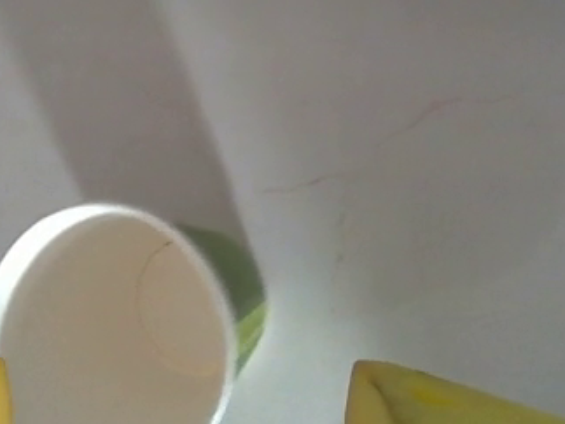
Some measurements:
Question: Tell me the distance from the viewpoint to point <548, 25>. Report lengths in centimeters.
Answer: 29.2

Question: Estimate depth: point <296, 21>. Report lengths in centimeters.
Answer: 31.2

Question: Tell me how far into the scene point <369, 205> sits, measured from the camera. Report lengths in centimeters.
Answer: 30.6

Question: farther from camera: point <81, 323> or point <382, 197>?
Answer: point <382, 197>

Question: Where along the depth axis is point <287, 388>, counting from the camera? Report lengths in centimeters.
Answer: 31.3

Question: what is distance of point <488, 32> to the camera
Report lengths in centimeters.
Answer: 29.6

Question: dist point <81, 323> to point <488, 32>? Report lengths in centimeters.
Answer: 20.3

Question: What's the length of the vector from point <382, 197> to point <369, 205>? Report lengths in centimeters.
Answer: 0.6

